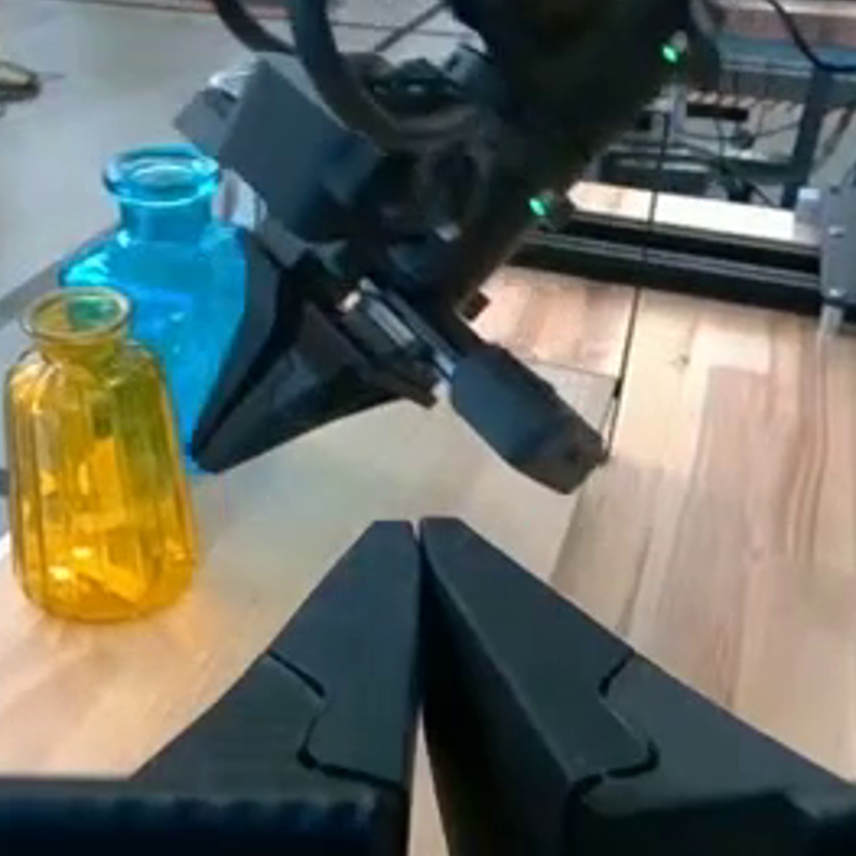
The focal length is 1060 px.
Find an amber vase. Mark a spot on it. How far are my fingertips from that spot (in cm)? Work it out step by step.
Where the fingertips would meet: at (426, 570), depth: about 11.0 cm
Amber vase: at (102, 506), depth: about 35.9 cm
Forward = object depth - fingertip depth = 35.9 - 11.0 = 24.9 cm
Right of the fingertips: about -8.7 cm
Down from the fingertips: about 2.2 cm
Distance = sqrt(forward^2 + right^2 + down^2) = sqrt(24.9^2 + (-8.7)^2 + 2.2^2) = 26.5 cm
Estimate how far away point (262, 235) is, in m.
0.352
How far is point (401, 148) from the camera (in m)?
0.276
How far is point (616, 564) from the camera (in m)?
0.472
